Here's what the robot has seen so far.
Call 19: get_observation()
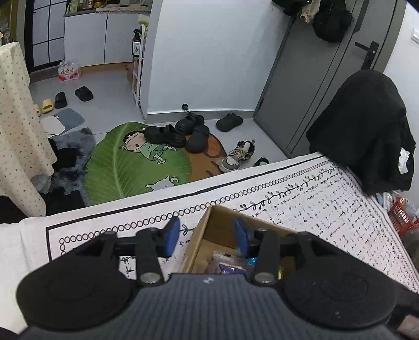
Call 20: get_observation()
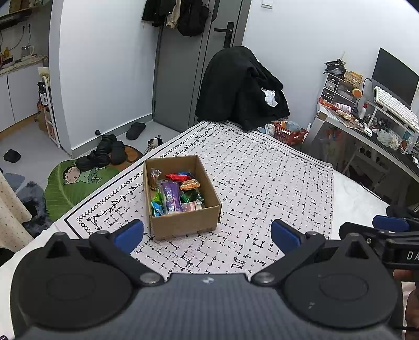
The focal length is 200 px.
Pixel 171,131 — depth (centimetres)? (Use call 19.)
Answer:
110 cm
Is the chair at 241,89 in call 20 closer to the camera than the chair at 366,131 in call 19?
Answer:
no
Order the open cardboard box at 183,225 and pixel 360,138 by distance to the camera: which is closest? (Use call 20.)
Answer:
the open cardboard box at 183,225
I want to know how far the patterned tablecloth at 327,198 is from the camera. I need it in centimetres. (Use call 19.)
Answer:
43 cm
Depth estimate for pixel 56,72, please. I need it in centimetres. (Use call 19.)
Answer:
152 cm
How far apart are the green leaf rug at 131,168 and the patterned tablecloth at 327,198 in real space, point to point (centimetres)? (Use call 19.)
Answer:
87 cm
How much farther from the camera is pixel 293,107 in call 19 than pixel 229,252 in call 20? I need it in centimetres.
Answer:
81 cm
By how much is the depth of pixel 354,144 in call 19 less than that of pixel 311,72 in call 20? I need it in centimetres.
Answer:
51 cm
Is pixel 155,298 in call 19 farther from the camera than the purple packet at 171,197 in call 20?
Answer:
no
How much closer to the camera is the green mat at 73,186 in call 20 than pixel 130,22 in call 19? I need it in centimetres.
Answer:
46 cm
